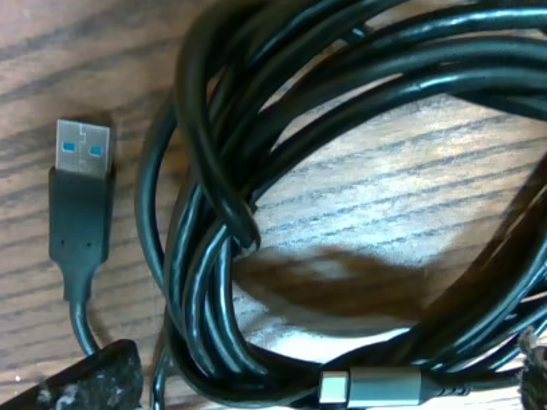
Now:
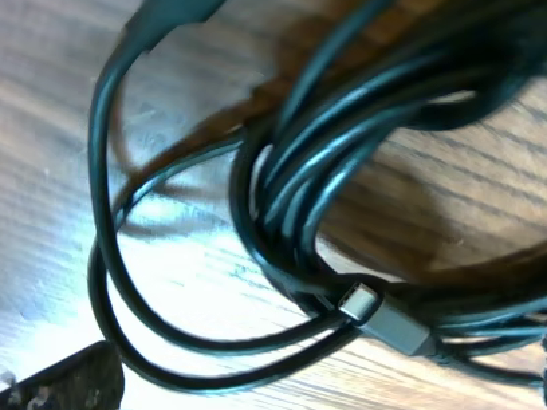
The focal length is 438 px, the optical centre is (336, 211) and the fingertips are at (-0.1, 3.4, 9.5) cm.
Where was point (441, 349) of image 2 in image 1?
[448, 383]
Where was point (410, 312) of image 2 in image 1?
[396, 370]
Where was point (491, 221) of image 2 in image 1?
[436, 242]
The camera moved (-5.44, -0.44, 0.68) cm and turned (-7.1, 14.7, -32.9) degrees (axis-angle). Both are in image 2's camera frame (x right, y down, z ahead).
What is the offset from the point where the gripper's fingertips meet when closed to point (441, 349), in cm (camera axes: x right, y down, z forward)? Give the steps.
Same point in image 1: (448, 383)
Lens distortion: small
With the camera's turn undone = (448, 383) rotated by (7.1, -14.7, 32.9) degrees = (246, 325)
Parallax in x = 246 - 441 = -195 px
Pixels from centre = 246 - 336 = -90 px
Depth = (focal length * move right - pixels from centre * move ahead) / parallax = (438 * (-5.44) - (-90) * 0.68) / (-195) = (-2382.72 - (-61.2)) / (-195) = -2321.52 / (-195) = 11.9 cm
Right of the camera = (x - centre x) * depth / focal length = (441 - 336) * 11.9 / 438 = 2.9 cm
Down from the camera = (y - centre y) * depth / focal length = (349 - 211) * 11.9 / 438 = 3.7 cm
From the fingertips = (right, down, depth) - fingertips = (2.9, 3.7, 11.9) - (-0.1, 3.4, 9.5) = (3.0, 0.3, 2.4) cm
If I closed now, would that point be between the fingertips? no
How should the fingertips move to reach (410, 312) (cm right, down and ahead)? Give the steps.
Same point in image 1: (396, 370)
Lens distortion: small
With the camera's turn undone = (396, 370) rotated by (7.1, -14.7, 32.9) degrees = (209, 292)
Parallax in x = 209 - 410 = -201 px
Pixels from centre = 209 - 336 = -127 px
Depth = (focal length * move right - pixels from centre * move ahead) / parallax = (438 * (-5.44) - (-127) * 0.68) / (-201) = (-2382.72 - (-86.36)) / (-201) = -2296.36 / (-201) = 11.4 cm
Right of the camera = (x - centre x) * depth / focal length = (410 - 336) * 11.4 / 438 = 1.9 cm
Down from the camera = (y - centre y) * depth / focal length = (312 - 211) * 11.4 / 438 = 2.6 cm
From the fingertips = (right, down, depth) - fingertips = (1.9, 2.6, 11.4) - (-0.1, 3.4, 9.5) = (2.0, -0.8, 1.9) cm
If I closed now, would that point be between the fingertips? no
